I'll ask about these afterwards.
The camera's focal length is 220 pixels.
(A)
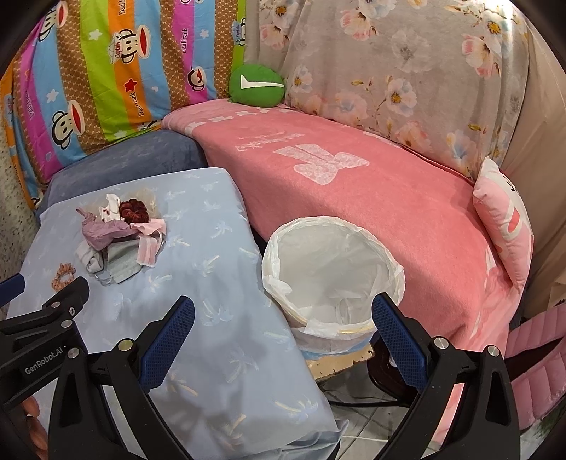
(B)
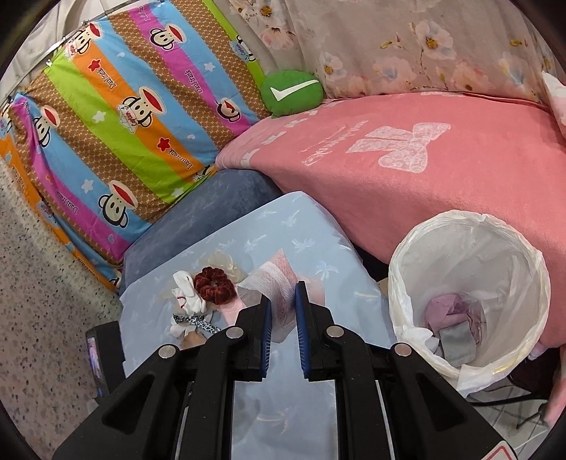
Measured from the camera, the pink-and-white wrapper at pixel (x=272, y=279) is 12.3 cm away.
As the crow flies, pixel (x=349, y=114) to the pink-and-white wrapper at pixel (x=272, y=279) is 81.5 cm.
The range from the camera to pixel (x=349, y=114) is 71.8 cm.
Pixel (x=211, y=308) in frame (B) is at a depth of 35.4 cm.
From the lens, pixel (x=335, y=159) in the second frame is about 49.1 cm away.
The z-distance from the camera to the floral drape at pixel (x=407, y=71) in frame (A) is 61.0 cm.
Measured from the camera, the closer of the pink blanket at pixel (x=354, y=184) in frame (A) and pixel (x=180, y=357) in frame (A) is pixel (x=180, y=357) in frame (A).
